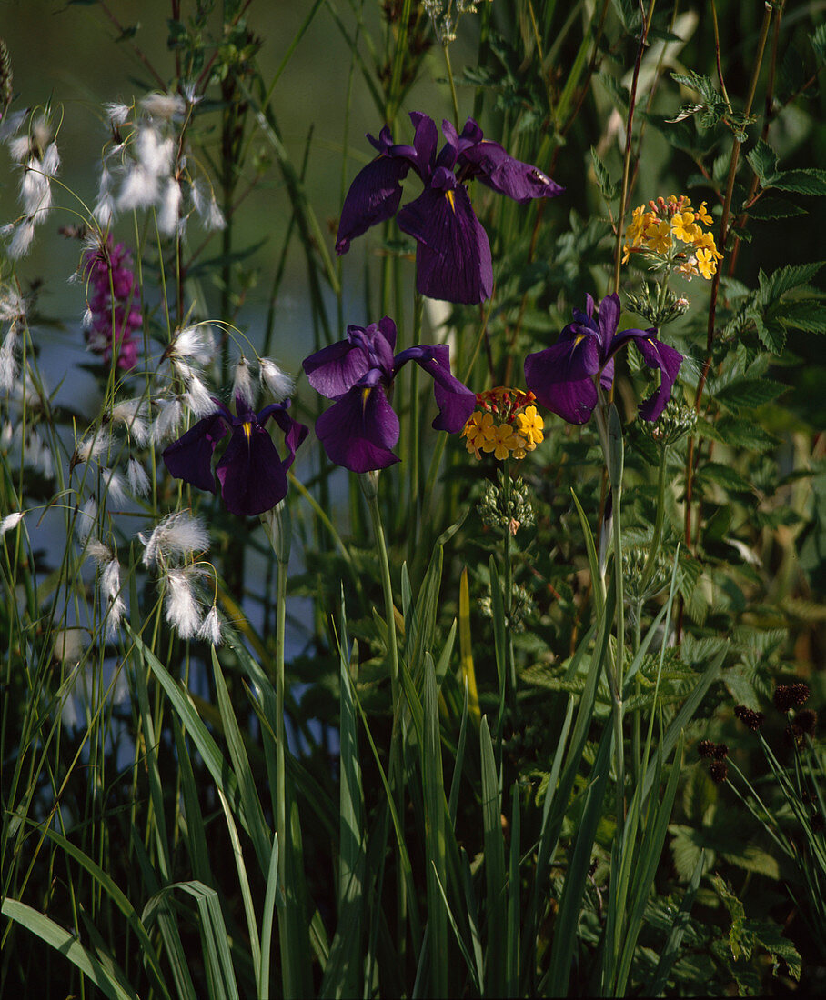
(1) What depth would a depth sensor at the camera report for the tall iris flower stem at (395, 737), in millimeters? No need to be exact.
Solution: It's roughly 593 millimetres from the lens.
(2) Looking at this photo, what's the depth of the spot at (686, 814), in millimeters? No need to be exact.
Solution: That's 778 millimetres.
(3) Checking: how far is the spot at (587, 380) from my camera right now, in millimeters? No need to be exact.
Solution: Depth: 550 millimetres.
(4) how far between the yellow primula floret at (670, 233) and the tall iris flower stem at (395, 737)
Report lengths in millimeters. No need to be exact.
Solution: About 348 millimetres, straight-line.
(5) Is the camera more than 270 millimetres away from the white flower cluster at (153, 166)? Yes or no?
Solution: yes
(6) If you measured straight from the white flower cluster at (153, 166) to the purple iris flower at (439, 203) with a ruler, what would you get, in millimeters? No need to be exact.
Solution: My estimate is 183 millimetres.
